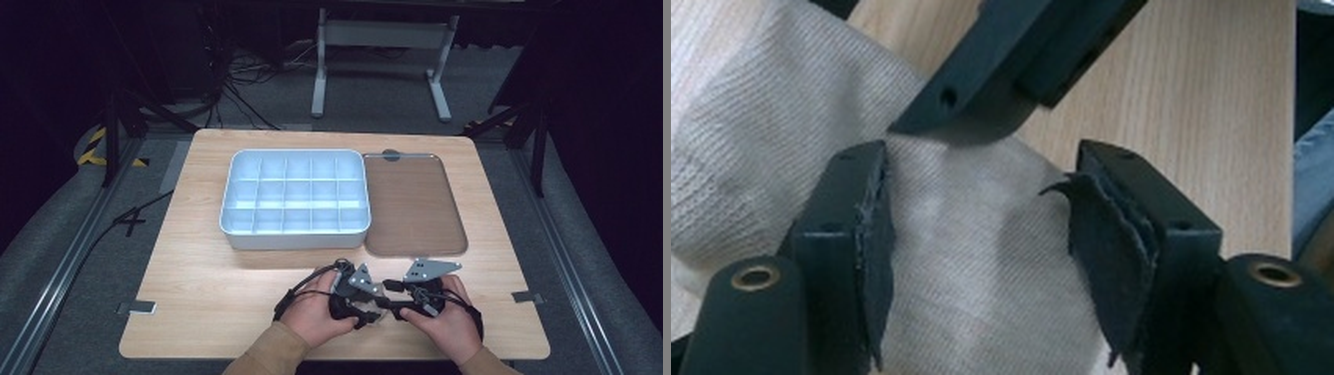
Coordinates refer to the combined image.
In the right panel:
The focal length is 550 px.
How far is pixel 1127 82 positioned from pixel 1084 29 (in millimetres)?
68

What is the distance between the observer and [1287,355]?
0.200 feet

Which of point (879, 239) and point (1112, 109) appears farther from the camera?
point (1112, 109)

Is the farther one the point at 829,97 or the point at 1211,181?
the point at 1211,181

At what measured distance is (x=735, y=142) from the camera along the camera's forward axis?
0.084 m

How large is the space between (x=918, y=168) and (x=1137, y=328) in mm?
46

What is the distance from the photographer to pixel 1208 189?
0.492 ft

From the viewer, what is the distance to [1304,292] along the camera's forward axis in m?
0.072

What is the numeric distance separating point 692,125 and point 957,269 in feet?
0.164

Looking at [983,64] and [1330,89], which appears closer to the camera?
[983,64]

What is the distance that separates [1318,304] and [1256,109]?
106mm

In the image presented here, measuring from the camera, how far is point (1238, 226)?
0.484ft

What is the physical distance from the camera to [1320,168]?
0.253 metres

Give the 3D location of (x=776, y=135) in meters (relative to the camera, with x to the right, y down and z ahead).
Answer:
(-0.037, -0.009, 0.087)

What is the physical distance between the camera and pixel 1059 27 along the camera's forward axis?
0.092 meters

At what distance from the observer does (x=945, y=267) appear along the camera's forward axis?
0.095m

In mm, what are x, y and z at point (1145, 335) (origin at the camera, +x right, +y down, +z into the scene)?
(20, 21, 81)
